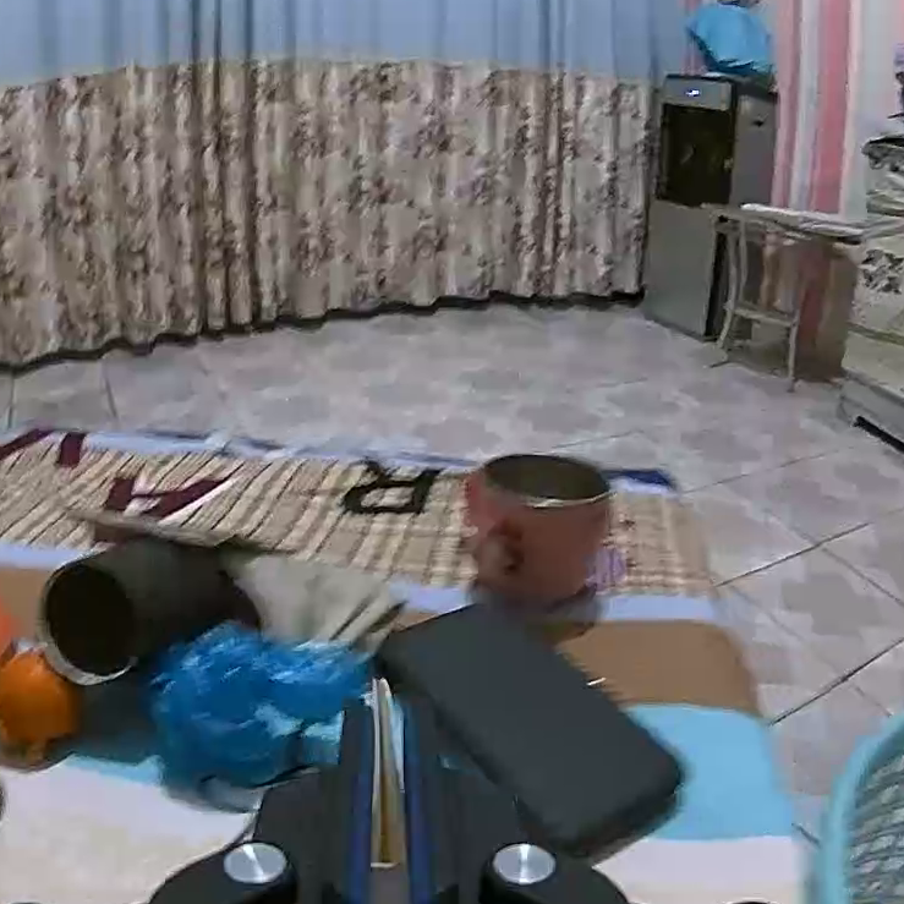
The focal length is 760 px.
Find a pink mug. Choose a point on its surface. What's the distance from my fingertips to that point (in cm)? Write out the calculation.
Where the fingertips would meet: at (389, 728), depth ≈ 12.9 cm
Pink mug: at (540, 515), depth ≈ 39.2 cm
Ahead = object depth − fingertip depth = 39.2 − 12.9 = 26.3 cm
Right of the fingertips ≈ 8.1 cm
Down from the fingertips ≈ -3.9 cm
Straight-line distance = √(ahead² + right² + down²) = √(26.3² + 8.1² + (-3.9)²) = 27.8 cm
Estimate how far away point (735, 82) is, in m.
2.191
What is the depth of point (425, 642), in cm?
37.7
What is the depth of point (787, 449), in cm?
179.4
